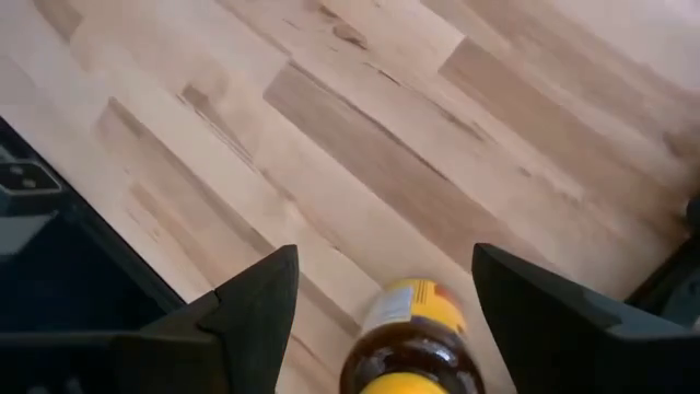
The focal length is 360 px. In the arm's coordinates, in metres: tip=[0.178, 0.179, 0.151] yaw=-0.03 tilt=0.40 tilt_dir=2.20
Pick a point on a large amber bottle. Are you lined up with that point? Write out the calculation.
Large amber bottle: pixel (409, 359)
Going straight down, the gripper lands at: (427, 210)
Gap right in the picture ≈ 0.001 m
Gap up in the picture ≈ -0.060 m
Picture right, in the arm's axes = (cos(yaw), sin(yaw)) = (cos(-0.03), sin(-0.03)) = (1.000, -0.030)
Picture up, in the arm's axes = (-sin(yaw), cos(yaw)) = (0.030, 1.000)
Move = gap right × picture right + gap up × picture up = 0.001 × (1.000, -0.030) + (-0.060) × (0.030, 1.000) = (-0.001, -0.060) m
Target = tip + move = (0.178, 0.179) + (-0.001, -0.060) = (0.177, 0.119) m
Distance to move = √((-0.001)² + (-0.060)²) = 0.060 m
Lined up (within 0.02 m)? 0.060 ≥ 0.02, so no
